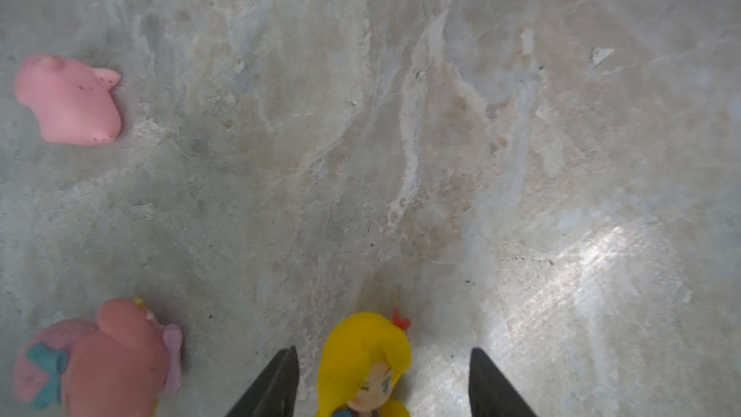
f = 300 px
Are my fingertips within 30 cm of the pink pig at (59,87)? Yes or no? yes
